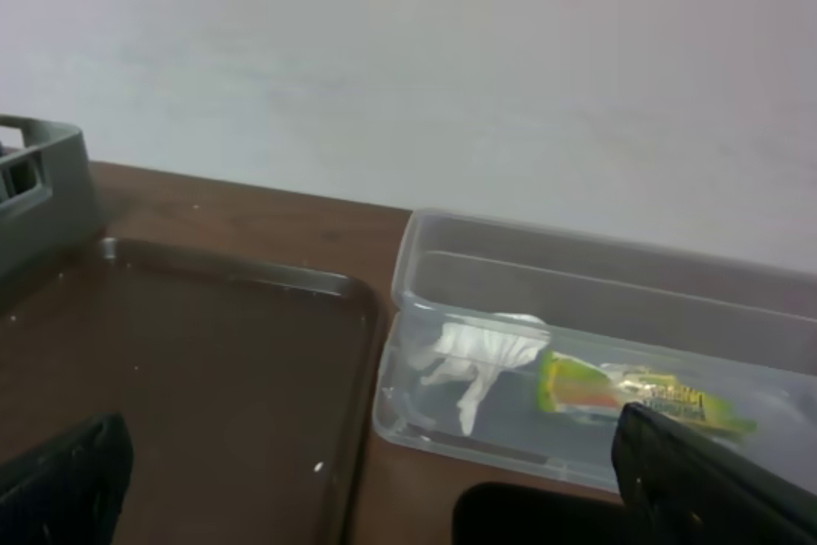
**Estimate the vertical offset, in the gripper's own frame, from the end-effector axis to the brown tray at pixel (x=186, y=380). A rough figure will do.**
Down by 13cm

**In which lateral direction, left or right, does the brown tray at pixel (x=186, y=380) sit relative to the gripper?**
Left

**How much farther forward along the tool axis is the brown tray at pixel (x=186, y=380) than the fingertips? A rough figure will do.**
20cm

